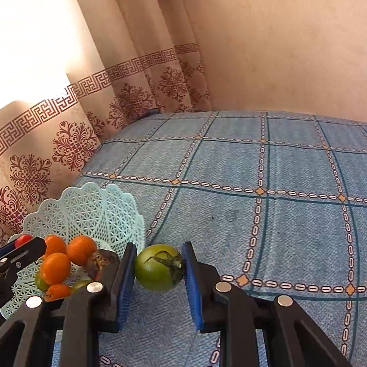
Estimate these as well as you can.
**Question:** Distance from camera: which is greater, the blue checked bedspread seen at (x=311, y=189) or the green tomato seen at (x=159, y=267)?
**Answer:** I think the blue checked bedspread.

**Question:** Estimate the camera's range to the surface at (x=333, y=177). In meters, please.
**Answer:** The surface at (x=333, y=177) sits about 0.25 m away.

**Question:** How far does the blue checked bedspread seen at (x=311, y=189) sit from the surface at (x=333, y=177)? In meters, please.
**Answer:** I'd say 0.05 m.

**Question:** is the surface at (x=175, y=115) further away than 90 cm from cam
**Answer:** no

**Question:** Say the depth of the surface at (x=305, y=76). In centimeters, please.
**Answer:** Depth: 78 cm.

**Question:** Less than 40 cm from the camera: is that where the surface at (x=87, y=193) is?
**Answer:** yes

